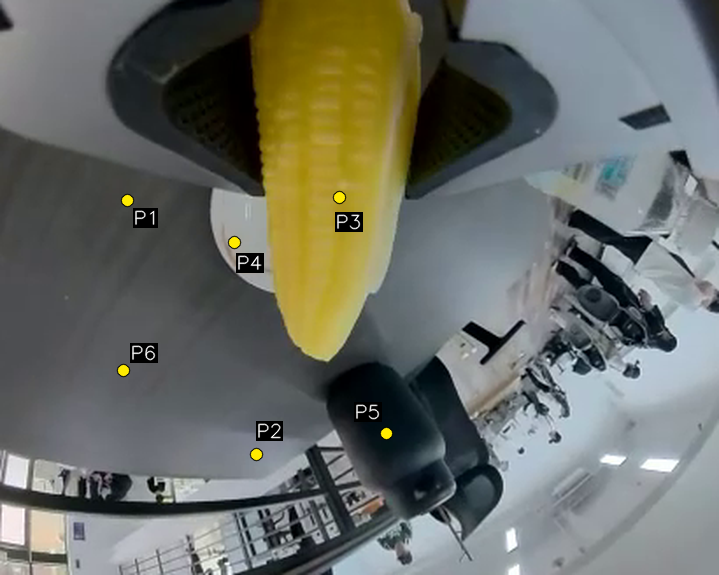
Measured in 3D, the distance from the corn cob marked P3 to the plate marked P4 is 12.9 centimeters.
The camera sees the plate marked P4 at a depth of 18.5 centimeters.
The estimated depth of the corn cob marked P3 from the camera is 8.9 centimeters.
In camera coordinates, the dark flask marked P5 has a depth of 30.8 centimeters.
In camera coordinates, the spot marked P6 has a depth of 18.9 centimeters.
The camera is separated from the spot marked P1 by 13.3 centimeters.
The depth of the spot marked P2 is 40.7 centimeters.
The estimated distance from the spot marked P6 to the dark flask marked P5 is 30.7 centimeters.
